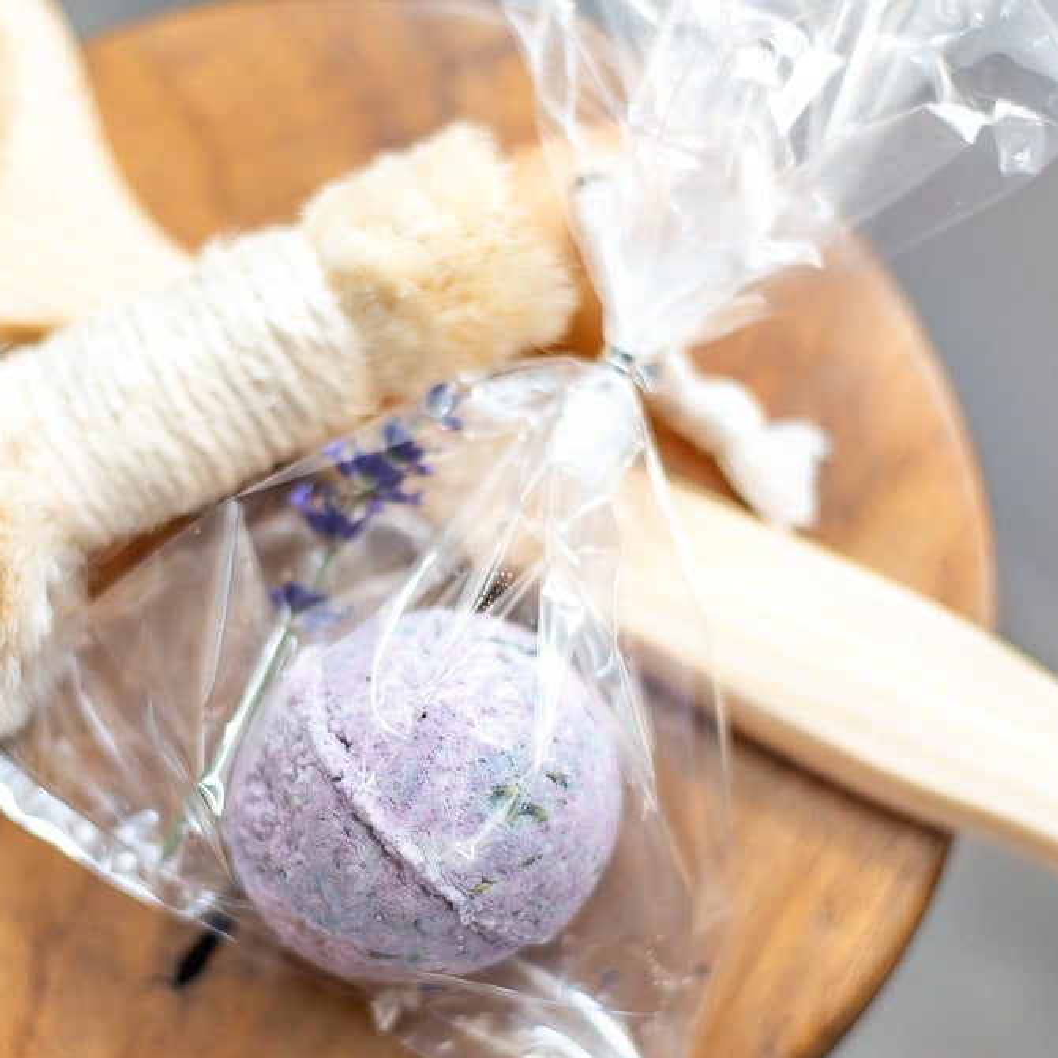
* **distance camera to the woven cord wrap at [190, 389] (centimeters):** 31.3
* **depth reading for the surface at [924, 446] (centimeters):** 36.1
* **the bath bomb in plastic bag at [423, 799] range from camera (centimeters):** 28.8
